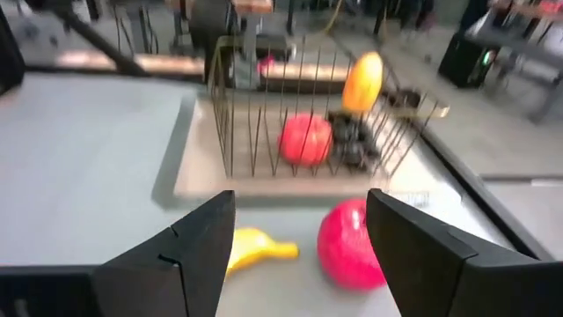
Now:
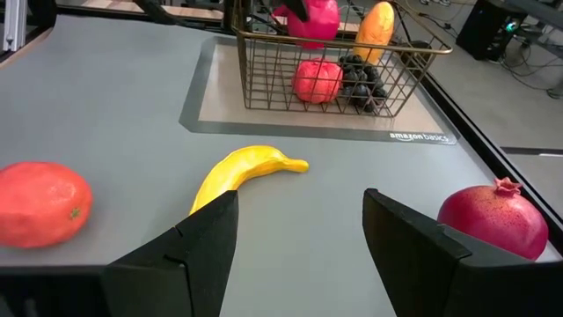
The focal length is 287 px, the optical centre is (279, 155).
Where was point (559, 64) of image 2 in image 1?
[537, 92]
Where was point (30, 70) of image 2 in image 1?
out of view
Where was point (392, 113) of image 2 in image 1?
[388, 172]
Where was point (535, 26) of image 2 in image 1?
[509, 58]
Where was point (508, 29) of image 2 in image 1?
[484, 63]
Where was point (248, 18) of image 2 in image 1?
[230, 71]
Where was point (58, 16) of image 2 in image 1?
[26, 73]
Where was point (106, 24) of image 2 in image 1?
[79, 81]
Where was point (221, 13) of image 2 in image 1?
[202, 66]
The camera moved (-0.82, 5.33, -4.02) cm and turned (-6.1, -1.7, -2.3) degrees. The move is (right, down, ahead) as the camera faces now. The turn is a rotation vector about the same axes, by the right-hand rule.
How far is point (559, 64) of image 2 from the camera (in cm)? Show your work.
Same point in image 1: (537, 92)
Lens distortion: small
Corrected for the turn = (537, 92) rotated by (6.1, 1.7, 2.3) degrees = (564, 68)
Disparity in x = 564 − 559 = 5 px, too small to triangulate
Depth by eye ≈ 278.1 cm
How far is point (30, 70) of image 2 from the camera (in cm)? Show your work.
Same point in image 1: out of view, so can't triangulate
Depth by eye ≈ 43.2 cm
